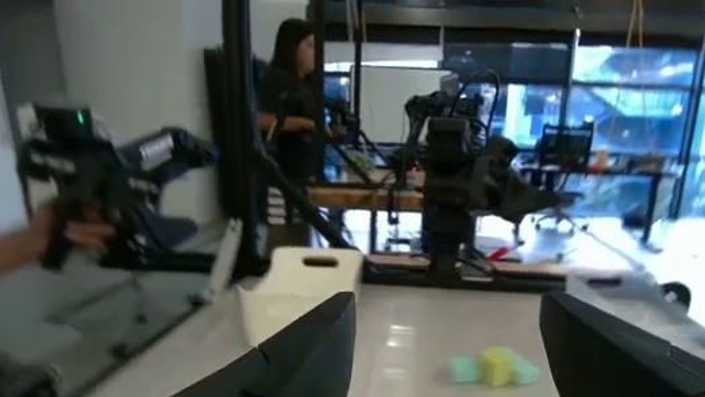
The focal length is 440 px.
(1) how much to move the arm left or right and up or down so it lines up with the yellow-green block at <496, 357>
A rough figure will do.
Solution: 79 mm right and 246 mm down in the tool frame.
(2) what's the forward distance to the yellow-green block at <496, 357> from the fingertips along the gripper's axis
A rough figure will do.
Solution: Approximately 324 mm.
